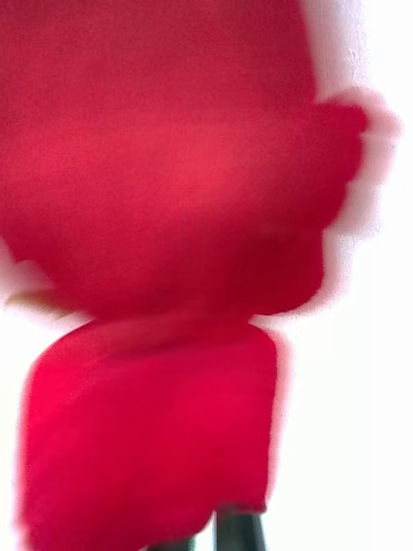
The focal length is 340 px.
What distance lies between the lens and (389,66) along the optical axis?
0.277 ft

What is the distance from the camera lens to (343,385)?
0.10 meters

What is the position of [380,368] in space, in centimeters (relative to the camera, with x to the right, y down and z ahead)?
(5.2, 2.7, 9.8)

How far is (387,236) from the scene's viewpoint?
0.09 m

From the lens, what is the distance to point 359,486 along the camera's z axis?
4.15 inches

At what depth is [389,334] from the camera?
96 mm

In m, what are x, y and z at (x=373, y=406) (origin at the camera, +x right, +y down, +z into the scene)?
(0.051, 0.040, 0.101)

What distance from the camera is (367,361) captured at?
0.321 ft

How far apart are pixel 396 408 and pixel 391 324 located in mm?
27

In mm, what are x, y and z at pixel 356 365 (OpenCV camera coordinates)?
(45, 26, 98)

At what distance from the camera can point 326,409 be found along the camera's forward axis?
0.10 m

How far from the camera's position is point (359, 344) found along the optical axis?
0.319ft

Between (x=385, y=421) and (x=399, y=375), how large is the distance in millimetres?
15

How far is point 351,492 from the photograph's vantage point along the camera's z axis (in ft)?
0.35
